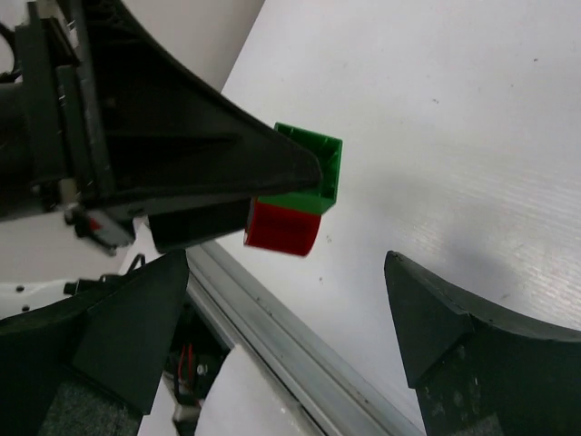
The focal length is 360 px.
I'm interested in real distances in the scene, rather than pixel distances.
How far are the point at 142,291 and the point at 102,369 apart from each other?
0.03 m

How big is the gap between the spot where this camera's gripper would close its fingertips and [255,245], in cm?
2.7

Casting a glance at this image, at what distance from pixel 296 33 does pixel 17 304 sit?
485 mm

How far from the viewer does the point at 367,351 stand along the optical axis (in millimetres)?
290

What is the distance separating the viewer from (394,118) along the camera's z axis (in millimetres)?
345

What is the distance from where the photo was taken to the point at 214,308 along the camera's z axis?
0.46 metres

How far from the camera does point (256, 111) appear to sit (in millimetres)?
537

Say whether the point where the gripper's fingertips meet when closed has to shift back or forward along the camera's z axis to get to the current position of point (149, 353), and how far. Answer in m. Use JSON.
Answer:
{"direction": "back", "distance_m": 0.036}

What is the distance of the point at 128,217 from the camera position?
12.7cm

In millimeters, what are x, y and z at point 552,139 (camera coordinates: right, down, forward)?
(174, -52, 242)

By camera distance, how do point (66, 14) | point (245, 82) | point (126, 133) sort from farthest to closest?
point (245, 82) > point (66, 14) > point (126, 133)

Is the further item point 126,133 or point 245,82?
point 245,82

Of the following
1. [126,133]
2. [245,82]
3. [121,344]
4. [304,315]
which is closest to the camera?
[121,344]

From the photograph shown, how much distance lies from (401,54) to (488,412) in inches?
14.39

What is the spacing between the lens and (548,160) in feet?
0.79

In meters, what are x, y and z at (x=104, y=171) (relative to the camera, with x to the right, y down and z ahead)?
(-0.060, -0.014, 0.109)

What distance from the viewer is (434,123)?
31.2 centimetres

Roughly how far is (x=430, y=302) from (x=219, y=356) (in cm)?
37.0

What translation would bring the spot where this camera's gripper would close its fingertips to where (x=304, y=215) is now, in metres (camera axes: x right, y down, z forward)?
(0.009, -0.019, 0.018)

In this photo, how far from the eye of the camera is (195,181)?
131 mm

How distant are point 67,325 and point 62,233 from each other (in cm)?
66.3

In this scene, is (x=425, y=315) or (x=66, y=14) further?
(x=66, y=14)

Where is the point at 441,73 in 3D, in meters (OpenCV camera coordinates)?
(0.131, -0.130, 0.323)

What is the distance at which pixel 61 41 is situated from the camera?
138mm

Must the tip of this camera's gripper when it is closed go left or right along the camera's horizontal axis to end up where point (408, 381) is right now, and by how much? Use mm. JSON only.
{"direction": "right", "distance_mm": 42}

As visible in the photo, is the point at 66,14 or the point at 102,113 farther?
the point at 66,14

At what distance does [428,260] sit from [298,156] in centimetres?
17.5
